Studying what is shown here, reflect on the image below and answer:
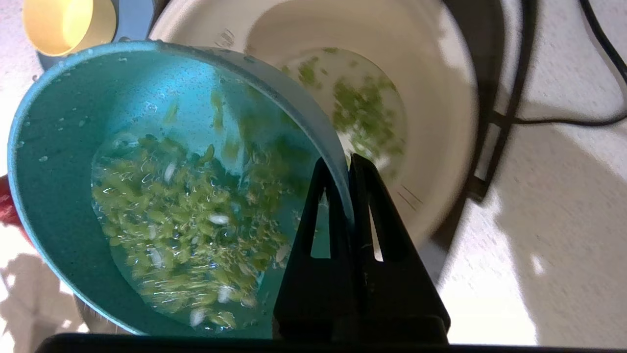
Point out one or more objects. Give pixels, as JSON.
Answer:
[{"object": "cream pot", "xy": [451, 88]}, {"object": "teal bowl", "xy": [54, 123]}]

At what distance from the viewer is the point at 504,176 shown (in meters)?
0.325
